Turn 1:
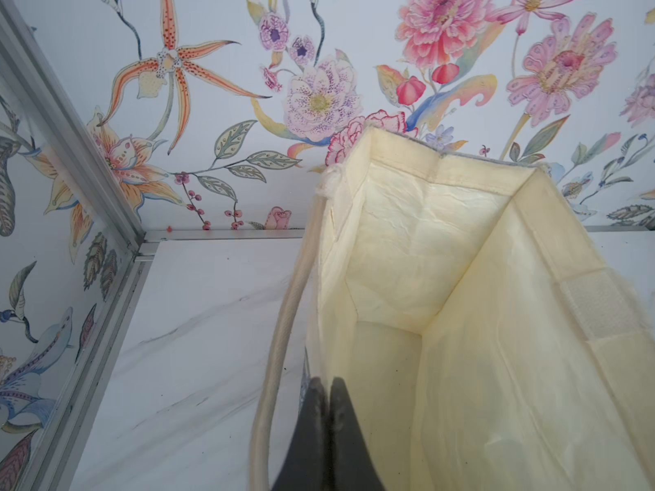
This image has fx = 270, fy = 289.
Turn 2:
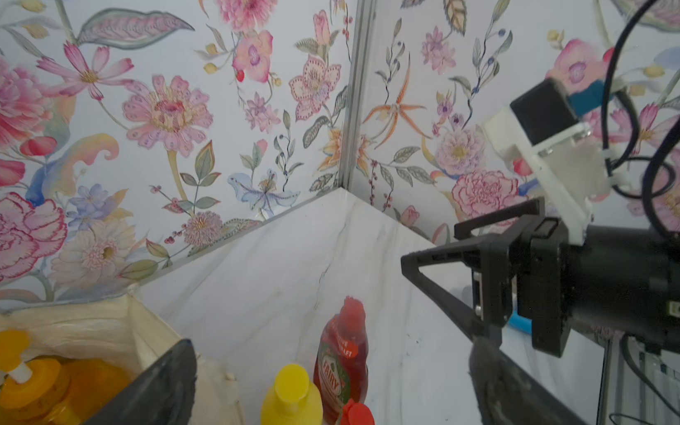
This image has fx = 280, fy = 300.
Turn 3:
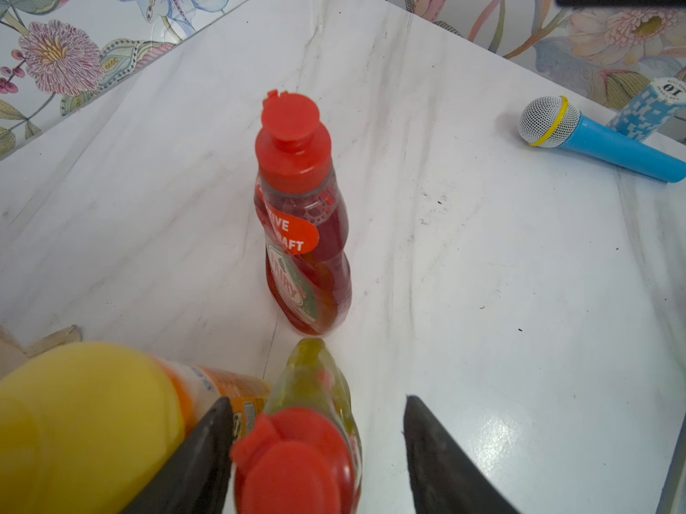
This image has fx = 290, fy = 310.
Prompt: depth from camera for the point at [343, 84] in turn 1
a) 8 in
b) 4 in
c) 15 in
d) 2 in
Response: c

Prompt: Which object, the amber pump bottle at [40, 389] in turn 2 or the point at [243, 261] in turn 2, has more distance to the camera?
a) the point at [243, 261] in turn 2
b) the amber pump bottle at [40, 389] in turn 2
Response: a

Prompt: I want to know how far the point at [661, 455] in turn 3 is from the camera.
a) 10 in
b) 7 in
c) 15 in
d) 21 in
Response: a

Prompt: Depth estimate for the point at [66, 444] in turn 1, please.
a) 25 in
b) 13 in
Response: b

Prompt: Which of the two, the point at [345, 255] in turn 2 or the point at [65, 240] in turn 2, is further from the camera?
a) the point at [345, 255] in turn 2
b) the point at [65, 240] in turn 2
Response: a

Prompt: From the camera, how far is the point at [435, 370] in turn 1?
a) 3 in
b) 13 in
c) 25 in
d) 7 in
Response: b

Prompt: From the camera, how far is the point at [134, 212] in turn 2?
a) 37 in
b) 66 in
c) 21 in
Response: c

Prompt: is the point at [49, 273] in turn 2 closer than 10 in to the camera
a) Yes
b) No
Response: b

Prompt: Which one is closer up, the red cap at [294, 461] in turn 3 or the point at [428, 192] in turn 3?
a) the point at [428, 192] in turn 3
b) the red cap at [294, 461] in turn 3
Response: b

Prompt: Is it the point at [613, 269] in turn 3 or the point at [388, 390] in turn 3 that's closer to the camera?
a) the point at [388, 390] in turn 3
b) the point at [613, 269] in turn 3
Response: a

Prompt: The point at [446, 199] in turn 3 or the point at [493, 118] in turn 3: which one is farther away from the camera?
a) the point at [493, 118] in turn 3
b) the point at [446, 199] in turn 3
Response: a

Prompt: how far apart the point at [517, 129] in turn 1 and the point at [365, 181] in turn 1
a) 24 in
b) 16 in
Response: b

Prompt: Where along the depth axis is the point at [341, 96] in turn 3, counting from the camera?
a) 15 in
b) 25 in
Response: a

